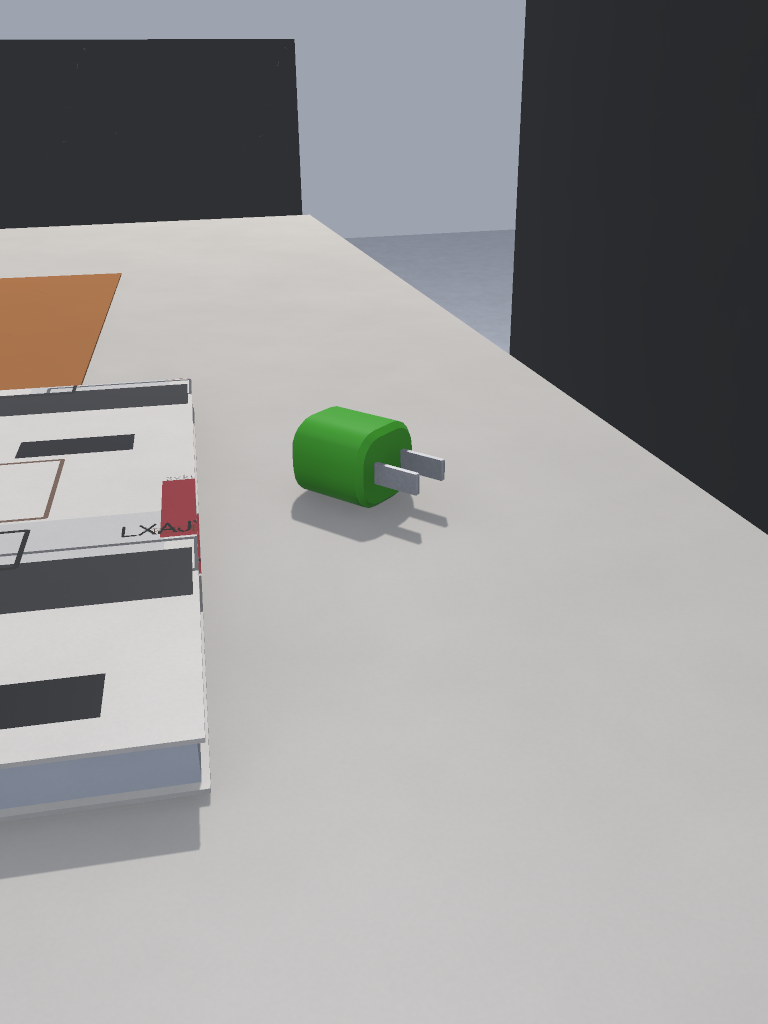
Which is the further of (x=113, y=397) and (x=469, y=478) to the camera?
(x=113, y=397)

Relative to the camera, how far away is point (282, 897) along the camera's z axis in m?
0.15

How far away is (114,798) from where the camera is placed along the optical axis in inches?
6.46

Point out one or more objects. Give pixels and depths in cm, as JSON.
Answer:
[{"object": "plug", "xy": [359, 457], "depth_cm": 26.4}]

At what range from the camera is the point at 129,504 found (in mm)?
249

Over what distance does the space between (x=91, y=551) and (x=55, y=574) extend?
0.01 meters

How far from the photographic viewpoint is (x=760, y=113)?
54.4 cm

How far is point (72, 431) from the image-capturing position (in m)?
0.30

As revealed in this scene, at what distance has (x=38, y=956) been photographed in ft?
0.45

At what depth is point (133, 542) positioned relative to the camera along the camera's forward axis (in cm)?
22.9

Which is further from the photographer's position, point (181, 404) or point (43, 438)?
point (181, 404)

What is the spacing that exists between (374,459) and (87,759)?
0.428 feet

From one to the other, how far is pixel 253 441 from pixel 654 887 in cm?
21.6

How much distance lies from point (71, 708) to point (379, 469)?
0.12 meters

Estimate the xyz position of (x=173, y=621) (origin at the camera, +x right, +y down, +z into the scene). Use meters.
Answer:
(-0.043, 0.023, 0.196)

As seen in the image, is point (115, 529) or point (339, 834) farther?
point (115, 529)

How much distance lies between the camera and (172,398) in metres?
0.33

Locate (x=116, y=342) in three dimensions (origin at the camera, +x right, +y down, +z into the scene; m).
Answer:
(-0.126, -0.080, 0.449)
